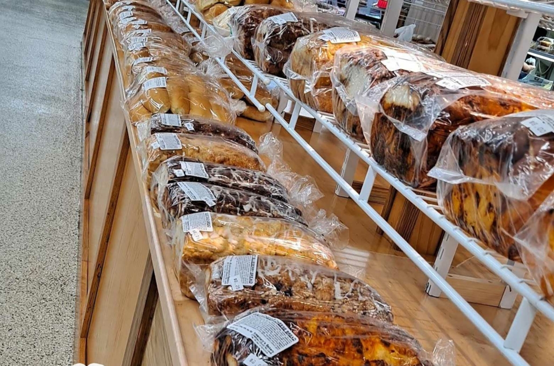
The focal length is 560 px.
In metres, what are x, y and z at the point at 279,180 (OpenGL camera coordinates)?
(0.01, 0.01, -1.47)

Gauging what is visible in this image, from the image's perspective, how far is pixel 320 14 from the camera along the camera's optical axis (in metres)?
1.52

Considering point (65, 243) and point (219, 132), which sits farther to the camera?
point (65, 243)

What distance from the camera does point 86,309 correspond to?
2100 millimetres

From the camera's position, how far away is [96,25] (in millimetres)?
4570

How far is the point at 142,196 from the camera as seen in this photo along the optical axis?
1310 mm

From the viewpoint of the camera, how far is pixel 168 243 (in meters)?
1.10

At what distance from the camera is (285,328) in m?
0.69

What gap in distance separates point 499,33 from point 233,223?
77 centimetres

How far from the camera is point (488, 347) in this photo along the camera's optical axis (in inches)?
42.4

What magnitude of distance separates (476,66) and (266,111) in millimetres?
1060

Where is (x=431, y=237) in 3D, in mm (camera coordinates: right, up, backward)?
(392, -140, -1428)

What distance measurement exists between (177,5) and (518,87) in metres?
2.04

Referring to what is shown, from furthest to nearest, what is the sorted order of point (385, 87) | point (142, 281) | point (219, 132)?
point (219, 132) → point (142, 281) → point (385, 87)

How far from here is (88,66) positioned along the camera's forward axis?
4.74m

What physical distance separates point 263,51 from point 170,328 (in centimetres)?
75

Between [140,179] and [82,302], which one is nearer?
[140,179]

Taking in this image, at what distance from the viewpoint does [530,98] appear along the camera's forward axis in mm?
780

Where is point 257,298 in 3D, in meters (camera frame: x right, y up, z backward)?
(-0.03, -0.17, -0.83)

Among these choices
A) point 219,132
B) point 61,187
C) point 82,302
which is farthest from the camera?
point 61,187

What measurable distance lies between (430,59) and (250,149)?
0.61 metres

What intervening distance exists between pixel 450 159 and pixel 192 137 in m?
0.87

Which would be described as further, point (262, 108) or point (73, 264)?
point (73, 264)
